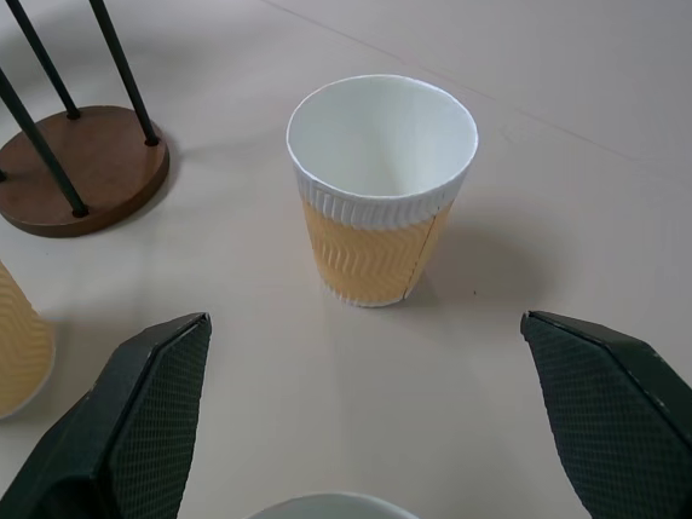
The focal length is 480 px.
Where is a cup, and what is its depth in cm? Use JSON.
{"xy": [382, 145], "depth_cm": 21.8}
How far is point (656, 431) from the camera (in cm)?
6.3
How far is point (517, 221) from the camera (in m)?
0.26
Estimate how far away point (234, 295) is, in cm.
23.8
